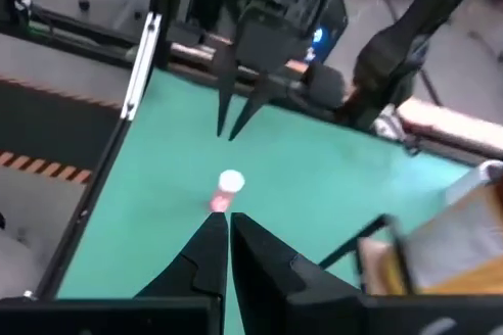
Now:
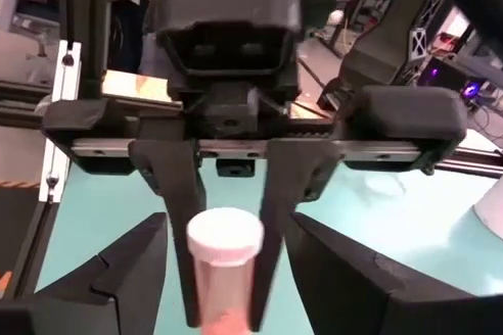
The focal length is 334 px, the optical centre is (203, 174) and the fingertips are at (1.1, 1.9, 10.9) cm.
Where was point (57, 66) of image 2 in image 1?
[144, 31]
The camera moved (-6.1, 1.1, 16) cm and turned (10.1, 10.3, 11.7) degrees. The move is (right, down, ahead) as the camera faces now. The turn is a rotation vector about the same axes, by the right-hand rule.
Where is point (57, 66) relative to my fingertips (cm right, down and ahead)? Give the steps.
In image 1: (144, 31)
Lens distortion: small
Corrected for the turn = (144, 31) rotated by (-10.1, -10.3, -11.7) degrees = (62, 111)
Disparity in y = 111 - 66 = 45 px
Pixels from centre = 111 - 174 = -63 px
Depth = (focal length · move down - pixels from centre · move ahead) / disparity = (334 · 1.1 - (-63) · 16) / 45 = (367.4 - (-1008)) / 45 = 1375.4 / 45 = 30.6 cm
Right of the camera = (x - centre x) · depth / focal length = (57 - 203) · 30.6 / 334 = -13.4 cm
Down from the camera = (y - centre y) · depth / focal length = (66 - 174) · 30.6 / 334 = -9.9 cm
From the fingertips = (right, down, depth) - fingertips = (-13.4, -9.9, 30.6) - (1.1, 1.9, 10.9) = (-14.5, -11.8, 19.7) cm
If I closed now, would that point be between the fingertips? no
